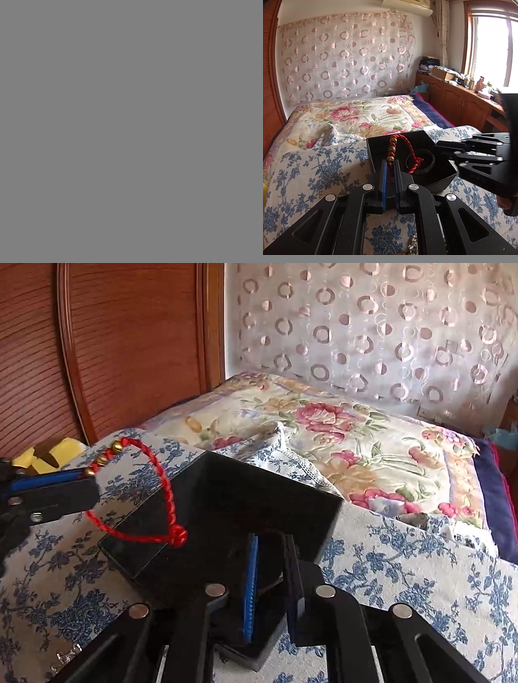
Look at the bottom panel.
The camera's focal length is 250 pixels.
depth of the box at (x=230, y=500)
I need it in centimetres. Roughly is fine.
I'd say 23 centimetres.
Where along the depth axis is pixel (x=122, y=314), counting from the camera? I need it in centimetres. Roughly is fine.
About 70 centimetres from the camera.
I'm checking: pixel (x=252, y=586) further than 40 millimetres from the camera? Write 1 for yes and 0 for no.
1
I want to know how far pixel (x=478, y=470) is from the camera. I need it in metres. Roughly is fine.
Somewhere near 0.75 metres.
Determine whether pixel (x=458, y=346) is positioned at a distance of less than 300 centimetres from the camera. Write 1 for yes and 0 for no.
1
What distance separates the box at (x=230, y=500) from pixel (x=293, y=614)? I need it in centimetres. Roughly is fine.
Around 16 centimetres.
